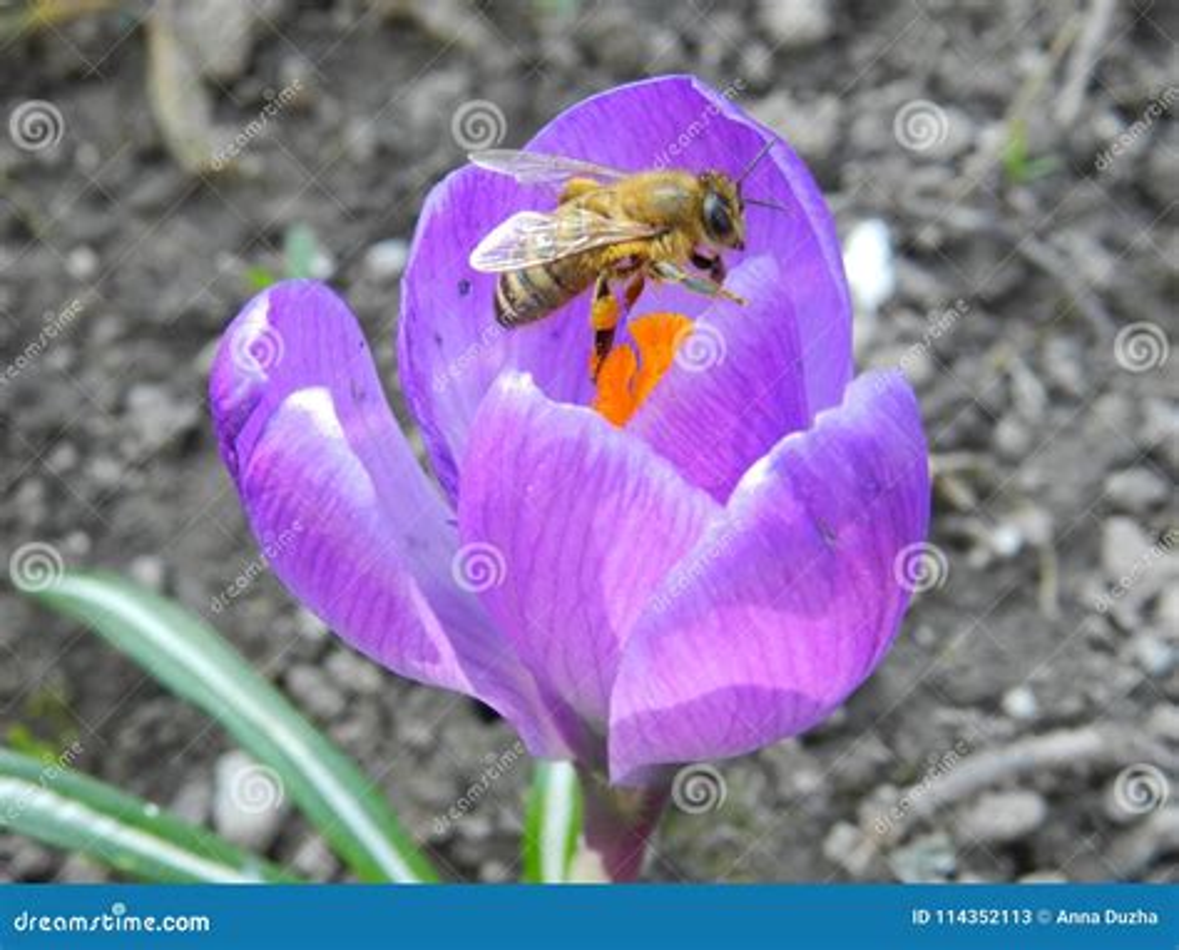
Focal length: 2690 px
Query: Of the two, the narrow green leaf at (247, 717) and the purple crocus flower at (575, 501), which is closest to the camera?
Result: the purple crocus flower
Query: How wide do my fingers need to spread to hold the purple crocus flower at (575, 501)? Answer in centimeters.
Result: 3.4 centimeters
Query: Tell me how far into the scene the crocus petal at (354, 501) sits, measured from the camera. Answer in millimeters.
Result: 124 millimeters
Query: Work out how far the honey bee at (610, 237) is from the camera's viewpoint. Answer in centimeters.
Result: 13.2 centimeters
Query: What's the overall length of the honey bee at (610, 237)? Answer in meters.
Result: 0.015 meters
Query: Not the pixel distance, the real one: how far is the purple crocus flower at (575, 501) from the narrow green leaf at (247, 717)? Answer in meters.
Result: 0.048 meters
